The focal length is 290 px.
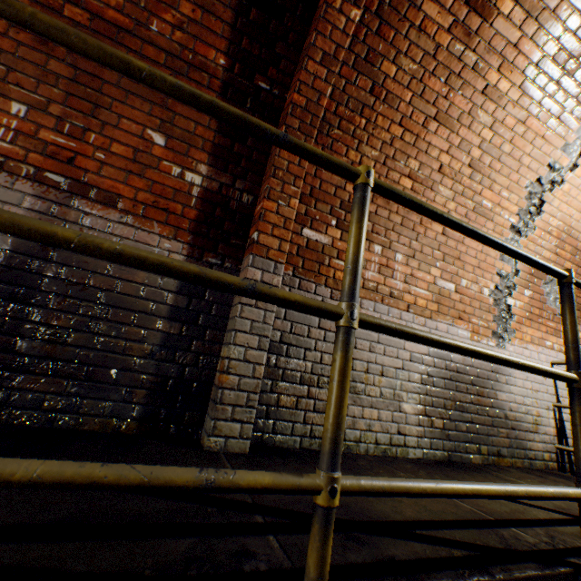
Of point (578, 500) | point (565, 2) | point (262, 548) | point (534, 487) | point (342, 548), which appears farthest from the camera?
point (565, 2)

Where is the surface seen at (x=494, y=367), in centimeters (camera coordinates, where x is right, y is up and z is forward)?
(225, -85, 321)

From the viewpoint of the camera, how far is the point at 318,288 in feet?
8.16

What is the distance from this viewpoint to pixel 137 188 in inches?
80.0

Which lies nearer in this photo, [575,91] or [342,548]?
[342,548]

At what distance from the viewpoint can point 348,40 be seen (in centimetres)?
217

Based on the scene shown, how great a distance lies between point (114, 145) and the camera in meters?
2.01

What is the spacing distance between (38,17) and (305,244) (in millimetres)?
1965

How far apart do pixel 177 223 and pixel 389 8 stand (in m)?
2.36

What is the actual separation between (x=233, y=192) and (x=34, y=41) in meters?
1.51

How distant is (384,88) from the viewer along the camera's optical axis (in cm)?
256

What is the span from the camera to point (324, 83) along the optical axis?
2246mm

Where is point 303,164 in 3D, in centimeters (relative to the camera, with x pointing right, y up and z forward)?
(10, 99, 230)

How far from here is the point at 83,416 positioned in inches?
67.1

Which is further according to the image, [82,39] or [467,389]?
[467,389]

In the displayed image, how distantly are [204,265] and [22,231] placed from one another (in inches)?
60.7

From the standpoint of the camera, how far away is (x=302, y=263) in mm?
2463

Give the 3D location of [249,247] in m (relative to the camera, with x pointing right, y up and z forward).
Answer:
(-0.31, 0.32, 2.17)

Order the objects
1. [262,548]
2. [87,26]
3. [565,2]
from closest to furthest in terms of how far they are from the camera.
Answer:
[262,548]
[87,26]
[565,2]

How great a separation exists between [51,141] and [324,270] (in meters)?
2.11

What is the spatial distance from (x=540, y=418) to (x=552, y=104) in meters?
3.36

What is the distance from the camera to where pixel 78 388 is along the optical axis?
172 centimetres

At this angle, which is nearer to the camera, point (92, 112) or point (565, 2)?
point (92, 112)
